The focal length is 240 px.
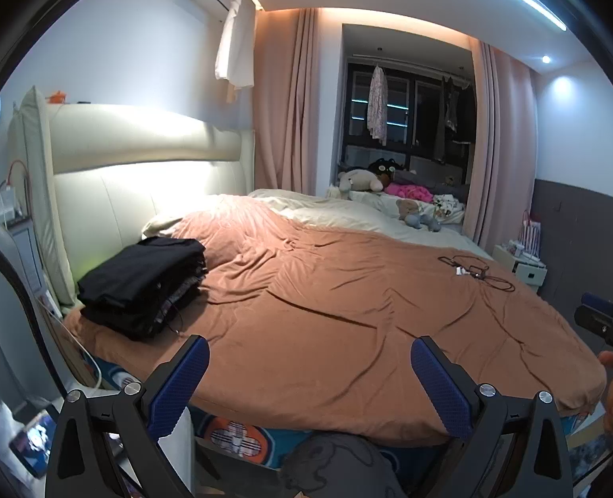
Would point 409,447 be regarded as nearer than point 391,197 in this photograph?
Yes

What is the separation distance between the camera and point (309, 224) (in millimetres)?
1300

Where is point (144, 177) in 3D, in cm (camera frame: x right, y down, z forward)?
(-67.5, -30.9, 82.9)

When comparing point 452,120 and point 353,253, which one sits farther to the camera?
point 452,120

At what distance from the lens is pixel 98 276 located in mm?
381

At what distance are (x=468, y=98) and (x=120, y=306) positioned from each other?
8.936 ft

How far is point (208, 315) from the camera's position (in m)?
0.555

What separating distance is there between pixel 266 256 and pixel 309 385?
1.929 ft

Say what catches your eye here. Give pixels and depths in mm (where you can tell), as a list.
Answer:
- cream headboard [139, 157]: 807 mm
- orange-brown cover [346, 308]: 630 mm
- black cable [475, 270]

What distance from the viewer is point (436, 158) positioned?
1.877 metres

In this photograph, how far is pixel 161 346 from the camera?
408mm

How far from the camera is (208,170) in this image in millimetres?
1332

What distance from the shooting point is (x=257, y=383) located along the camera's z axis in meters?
0.370

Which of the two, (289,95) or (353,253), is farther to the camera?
(289,95)

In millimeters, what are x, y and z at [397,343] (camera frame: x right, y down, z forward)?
(205, 211, 495)

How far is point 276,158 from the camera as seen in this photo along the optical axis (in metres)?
1.823

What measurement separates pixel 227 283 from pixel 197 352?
0.649 m

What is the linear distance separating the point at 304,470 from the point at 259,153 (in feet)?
6.479
